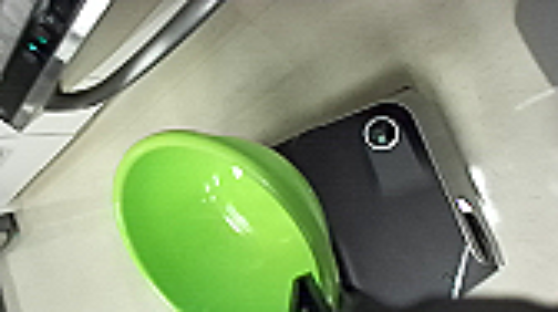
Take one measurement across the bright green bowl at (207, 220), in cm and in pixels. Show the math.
Actual size ≈ 11.2 cm
Endpoints: (117, 220), (323, 220)
Size in the image = 323 - 117 = 206 px
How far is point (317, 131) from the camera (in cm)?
55.7
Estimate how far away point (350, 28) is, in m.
0.782
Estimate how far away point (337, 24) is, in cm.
79.8
